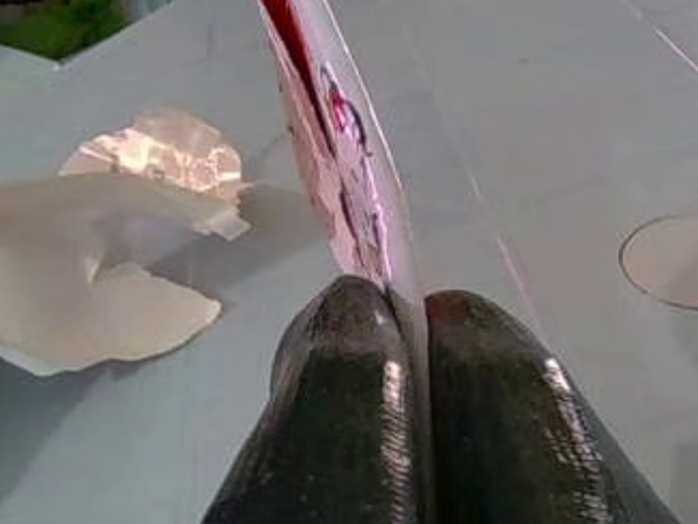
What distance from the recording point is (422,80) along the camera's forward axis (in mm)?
412

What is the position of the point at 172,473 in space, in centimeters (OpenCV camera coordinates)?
(-4.8, 5.8, 23.8)

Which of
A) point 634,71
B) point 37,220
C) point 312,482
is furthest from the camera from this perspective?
point 634,71

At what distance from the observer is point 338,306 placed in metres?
0.086

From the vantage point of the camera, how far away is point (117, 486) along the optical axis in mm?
238

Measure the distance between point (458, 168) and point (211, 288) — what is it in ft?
0.363

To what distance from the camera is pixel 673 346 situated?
0.249 m

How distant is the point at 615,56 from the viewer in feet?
1.310

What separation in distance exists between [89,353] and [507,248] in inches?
5.53

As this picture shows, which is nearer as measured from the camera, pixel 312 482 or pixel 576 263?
pixel 312 482

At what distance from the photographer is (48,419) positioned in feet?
0.862

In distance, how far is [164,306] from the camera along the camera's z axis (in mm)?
278

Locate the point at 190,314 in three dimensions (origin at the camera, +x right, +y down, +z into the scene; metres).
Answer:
(-0.051, 0.017, 0.279)

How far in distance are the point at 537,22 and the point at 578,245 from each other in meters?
0.191

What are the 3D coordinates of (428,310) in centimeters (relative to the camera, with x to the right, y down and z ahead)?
(0.8, 0.5, 9.0)

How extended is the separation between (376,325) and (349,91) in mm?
30

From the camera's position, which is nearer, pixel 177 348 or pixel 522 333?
pixel 522 333

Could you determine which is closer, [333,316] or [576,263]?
[333,316]

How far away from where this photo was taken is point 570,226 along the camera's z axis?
302 mm

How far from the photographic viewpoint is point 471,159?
1.142 ft

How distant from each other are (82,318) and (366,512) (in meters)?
0.220

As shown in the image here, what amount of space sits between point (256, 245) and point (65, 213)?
0.077 meters

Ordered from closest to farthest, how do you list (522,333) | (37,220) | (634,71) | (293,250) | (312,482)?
1. (312,482)
2. (522,333)
3. (37,220)
4. (293,250)
5. (634,71)
